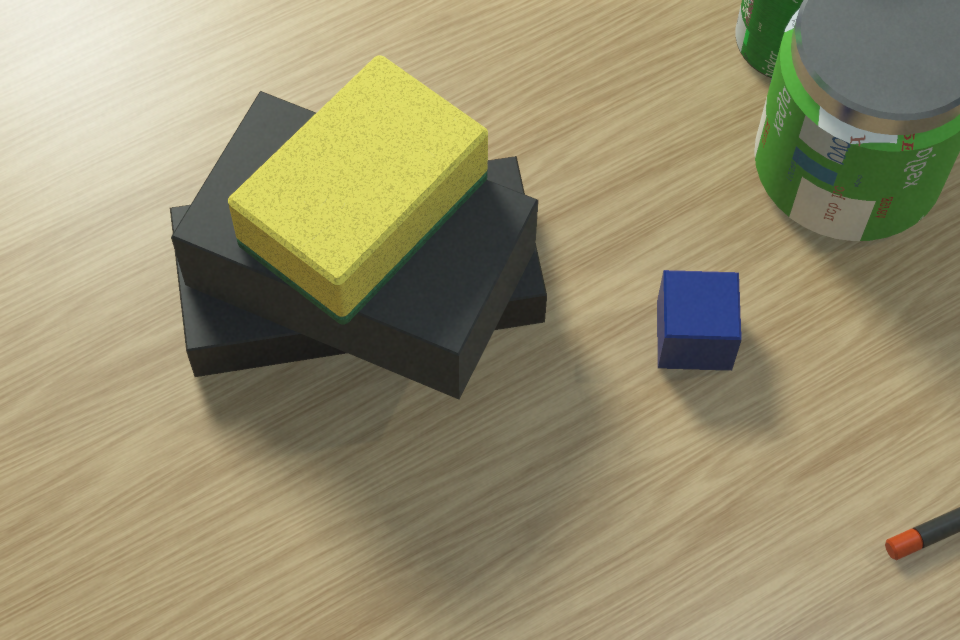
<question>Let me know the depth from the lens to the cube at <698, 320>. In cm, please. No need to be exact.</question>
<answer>approximately 76 centimeters</answer>
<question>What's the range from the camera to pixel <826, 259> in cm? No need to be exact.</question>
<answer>approximately 81 centimeters</answer>
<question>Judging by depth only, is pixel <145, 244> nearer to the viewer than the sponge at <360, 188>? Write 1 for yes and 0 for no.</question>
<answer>0</answer>
